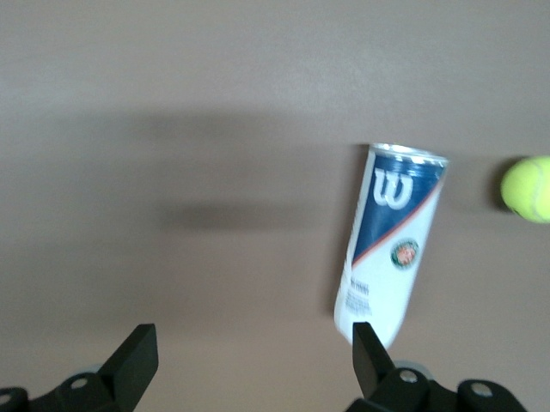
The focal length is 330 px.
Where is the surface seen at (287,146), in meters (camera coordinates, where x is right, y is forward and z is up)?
(0.011, 0.348, 0.064)

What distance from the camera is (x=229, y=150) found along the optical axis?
35.0cm

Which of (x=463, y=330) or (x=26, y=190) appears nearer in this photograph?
(x=26, y=190)

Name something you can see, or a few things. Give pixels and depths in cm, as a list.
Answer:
- tennis can (391,244): 31.0 cm

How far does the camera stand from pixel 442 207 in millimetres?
369

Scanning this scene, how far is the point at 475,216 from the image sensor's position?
1.220 ft

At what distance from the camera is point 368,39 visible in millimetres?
319

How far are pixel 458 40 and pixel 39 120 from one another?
42.7 cm

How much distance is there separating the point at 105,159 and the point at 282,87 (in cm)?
20.1

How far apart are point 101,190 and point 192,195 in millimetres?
100

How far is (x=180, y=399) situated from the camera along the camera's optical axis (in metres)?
0.444

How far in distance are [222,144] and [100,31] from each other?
0.512ft

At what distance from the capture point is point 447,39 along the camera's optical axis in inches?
12.57

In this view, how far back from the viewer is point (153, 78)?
328 millimetres

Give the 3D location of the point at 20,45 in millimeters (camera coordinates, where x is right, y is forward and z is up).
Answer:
(-248, 319, 156)

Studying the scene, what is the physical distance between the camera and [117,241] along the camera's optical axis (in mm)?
378

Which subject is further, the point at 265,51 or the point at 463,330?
the point at 463,330

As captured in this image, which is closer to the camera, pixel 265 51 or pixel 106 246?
pixel 265 51
